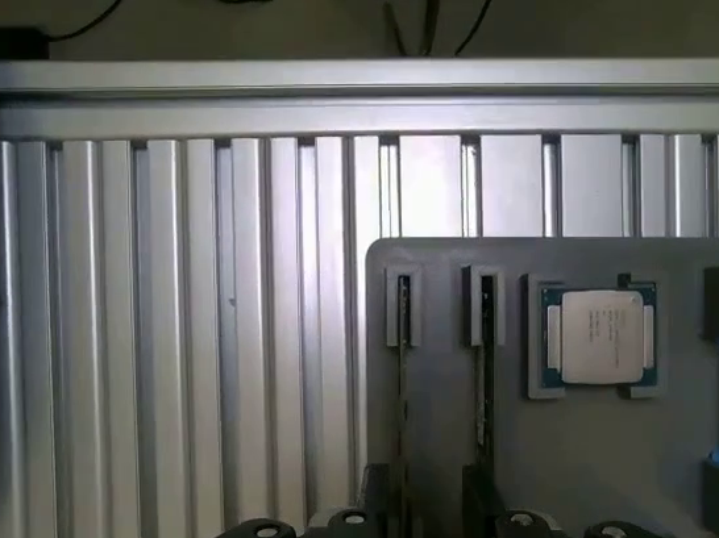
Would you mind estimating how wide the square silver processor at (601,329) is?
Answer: 49 mm.
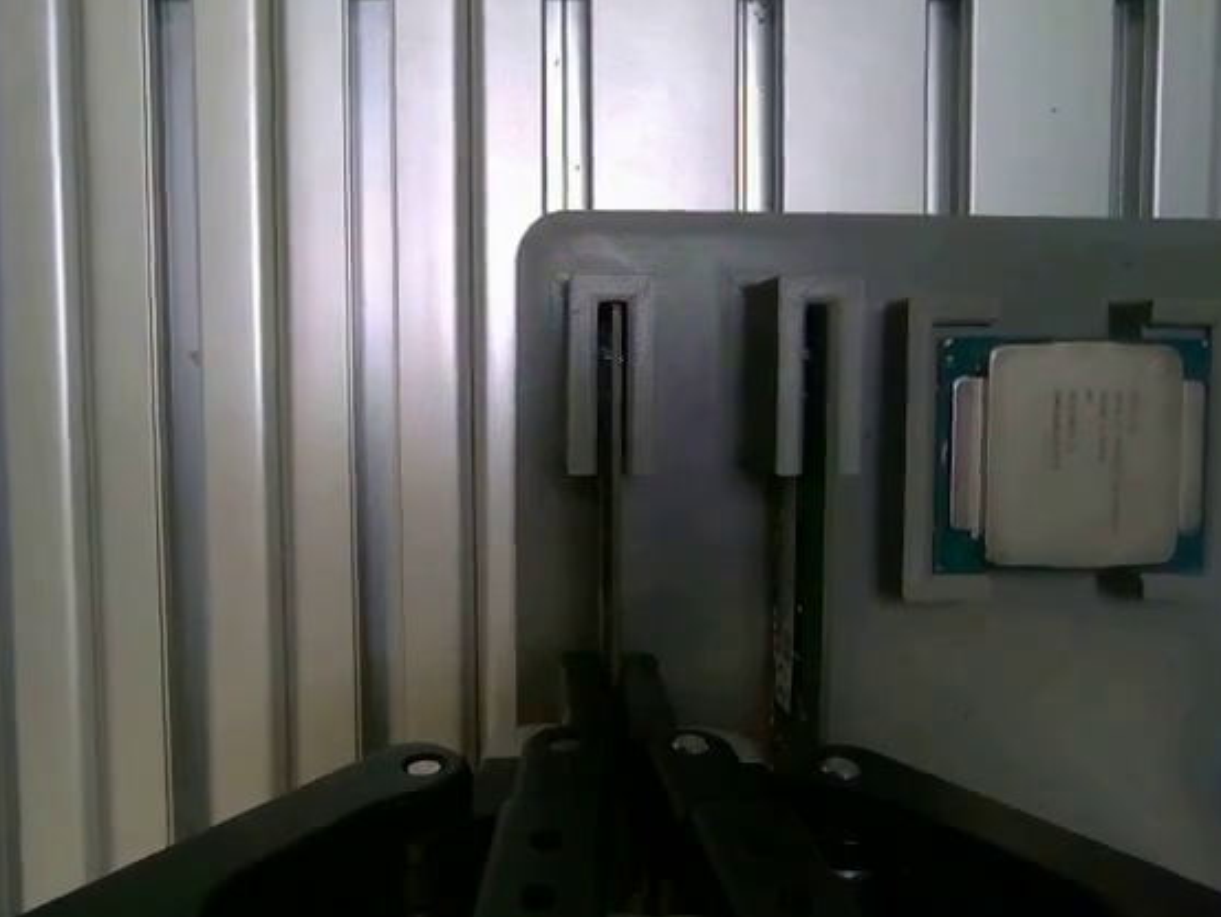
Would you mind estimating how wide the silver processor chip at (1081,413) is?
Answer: 37 mm.
